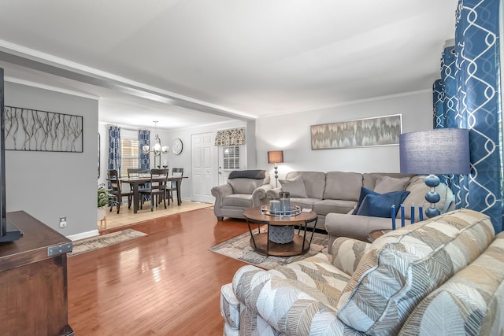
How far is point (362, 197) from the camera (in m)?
2.332
